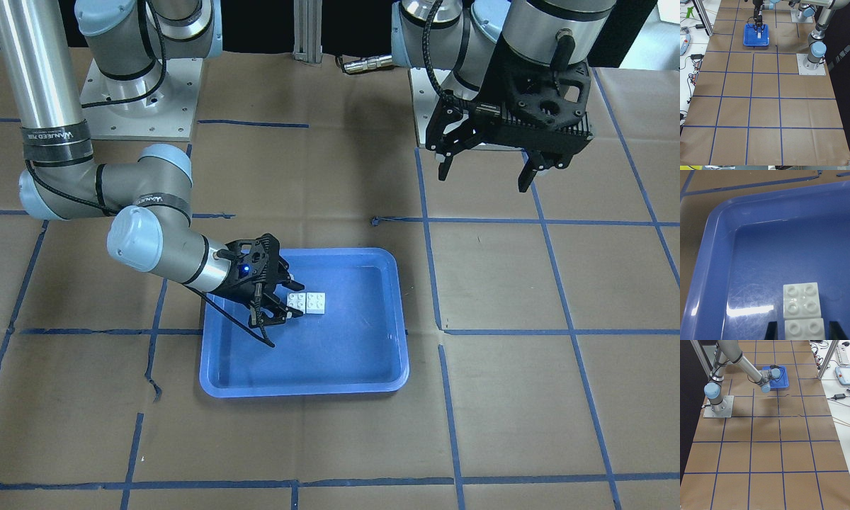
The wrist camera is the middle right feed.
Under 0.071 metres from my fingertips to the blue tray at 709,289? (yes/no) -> No.
